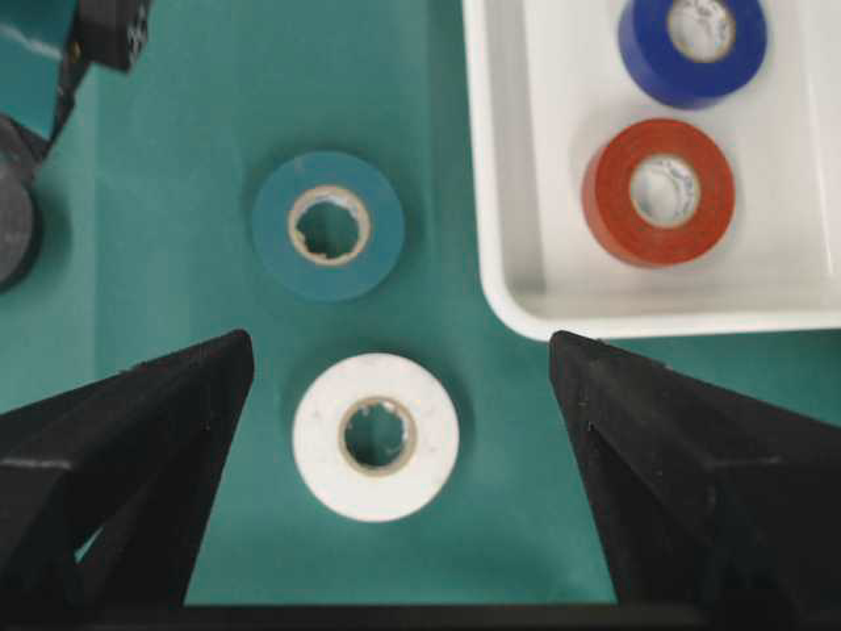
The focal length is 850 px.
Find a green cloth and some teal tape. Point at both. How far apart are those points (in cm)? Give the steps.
Green cloth: at (243, 86), depth ≈ 40.7 cm
Teal tape: at (317, 171), depth ≈ 39.4 cm
Difference in the image plane ≈ 5.7 cm
Depth difference = 40.7 - 39.4 = 1.3 cm
Total distance = sqrt(difference in the image plane^2 + depth difference^2) = sqrt(5.7^2 + 1.3^2) = 5.8 cm
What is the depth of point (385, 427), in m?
0.398
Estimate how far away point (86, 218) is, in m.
0.388
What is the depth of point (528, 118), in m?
0.429
